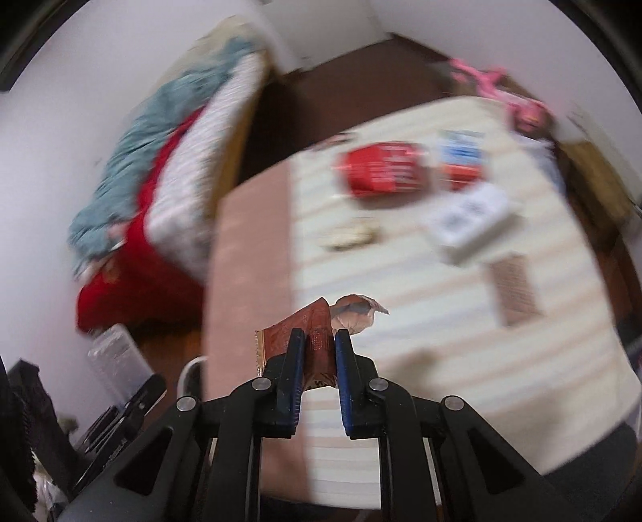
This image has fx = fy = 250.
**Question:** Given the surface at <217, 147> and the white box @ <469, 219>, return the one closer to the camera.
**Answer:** the white box @ <469, 219>

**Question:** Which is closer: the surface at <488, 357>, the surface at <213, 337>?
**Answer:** the surface at <488, 357>

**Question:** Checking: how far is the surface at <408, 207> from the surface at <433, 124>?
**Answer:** about 18.2 centimetres

